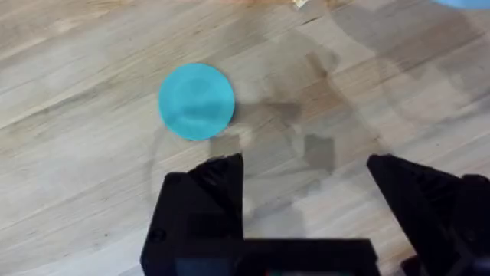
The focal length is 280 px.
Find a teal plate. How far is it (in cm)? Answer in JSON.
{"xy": [196, 100], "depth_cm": 42.3}
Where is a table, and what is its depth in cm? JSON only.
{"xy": [92, 61], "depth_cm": 42.1}
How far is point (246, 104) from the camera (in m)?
0.431
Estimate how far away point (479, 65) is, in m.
0.443
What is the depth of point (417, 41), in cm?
43.9
